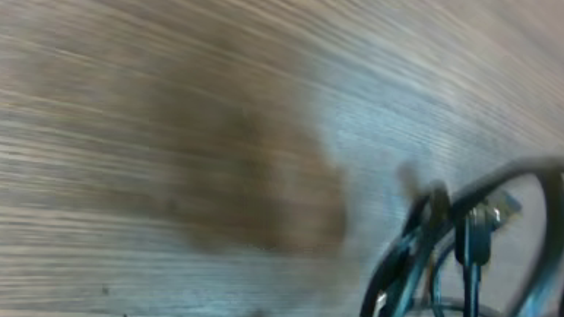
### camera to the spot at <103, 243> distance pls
158 millimeters.

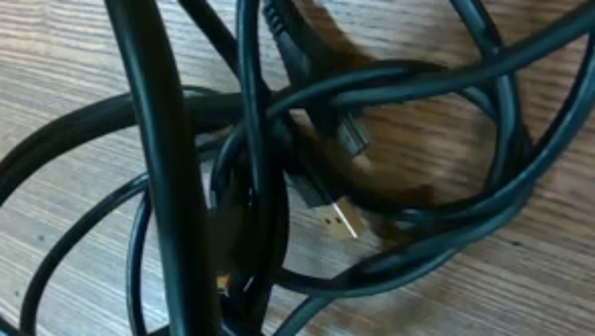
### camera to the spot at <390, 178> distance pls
197 millimeters.

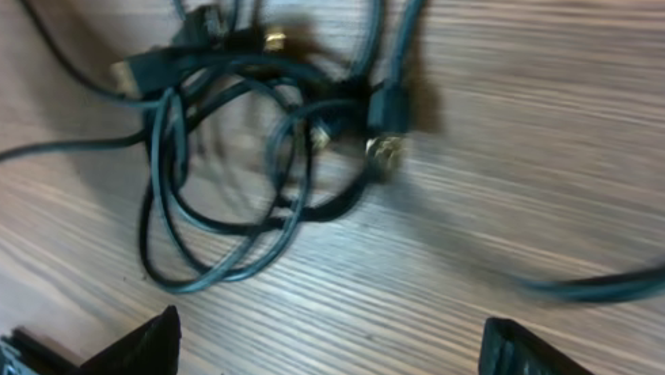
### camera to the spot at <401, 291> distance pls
213 millimeters.

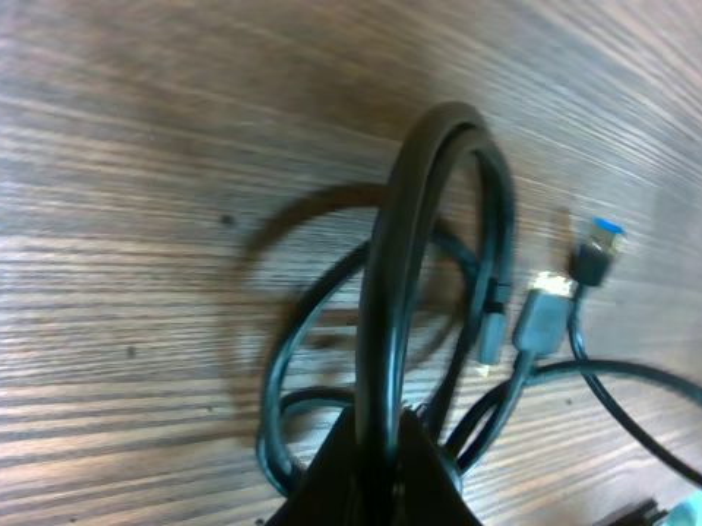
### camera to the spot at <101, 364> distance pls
115 millimeters.

